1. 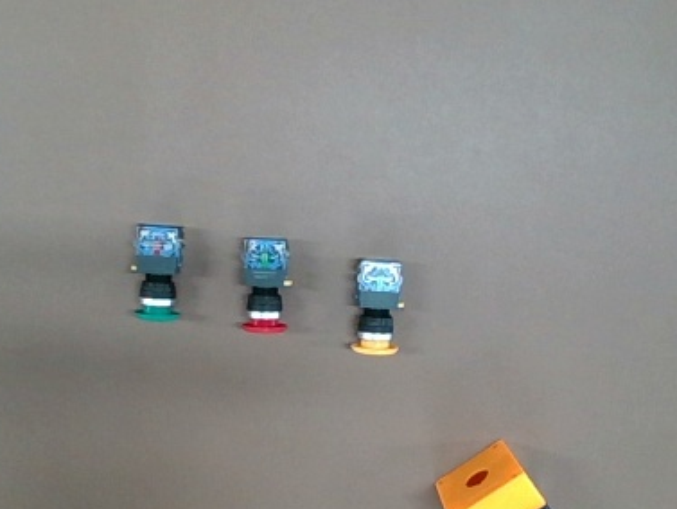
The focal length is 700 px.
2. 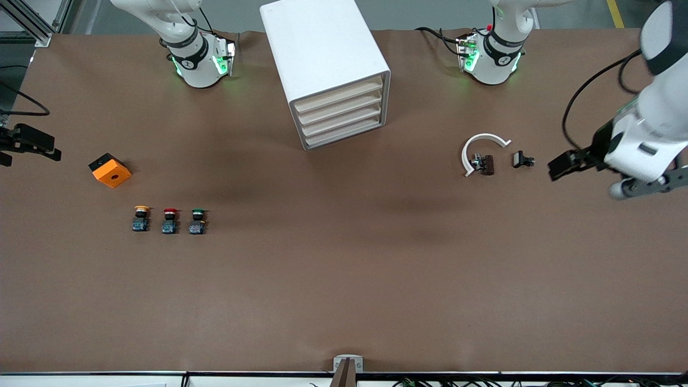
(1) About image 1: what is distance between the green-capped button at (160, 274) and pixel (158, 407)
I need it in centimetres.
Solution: 12.1
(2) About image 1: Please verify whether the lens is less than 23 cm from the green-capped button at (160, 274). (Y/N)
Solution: N
